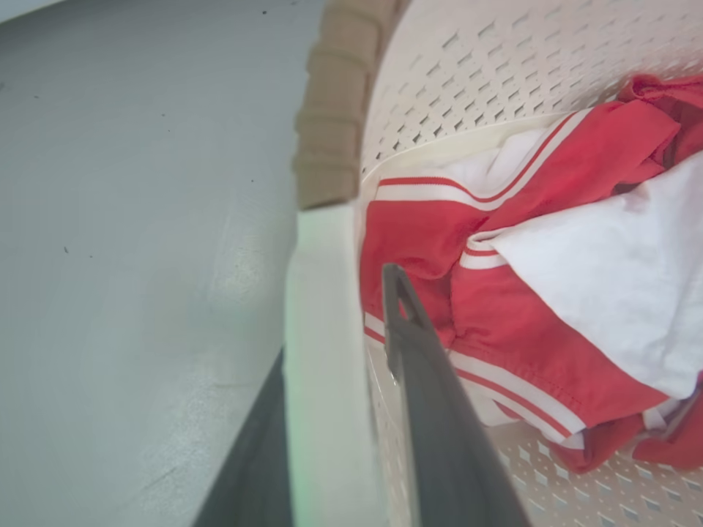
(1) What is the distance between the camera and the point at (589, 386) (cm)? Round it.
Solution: 17 centimetres
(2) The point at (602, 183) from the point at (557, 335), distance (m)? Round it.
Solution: 0.09 metres
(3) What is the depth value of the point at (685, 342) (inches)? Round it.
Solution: 7 inches
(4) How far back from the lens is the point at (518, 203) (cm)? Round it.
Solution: 19 centimetres
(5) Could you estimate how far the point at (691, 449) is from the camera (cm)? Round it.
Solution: 18 centimetres
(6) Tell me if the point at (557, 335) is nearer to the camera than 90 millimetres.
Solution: no
